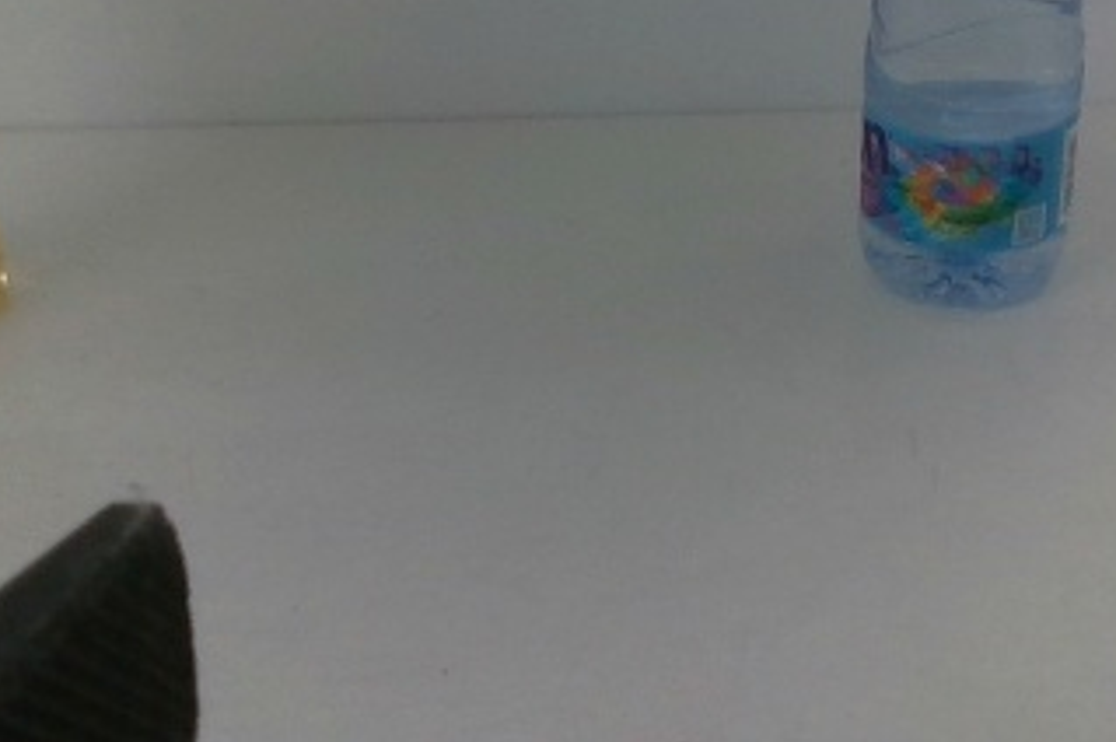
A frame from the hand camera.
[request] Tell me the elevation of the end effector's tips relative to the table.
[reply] 17.7 cm
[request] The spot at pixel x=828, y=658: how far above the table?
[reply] 0.0 cm
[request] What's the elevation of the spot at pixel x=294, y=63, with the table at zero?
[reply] 2.4 cm
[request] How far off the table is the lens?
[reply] 25.8 cm
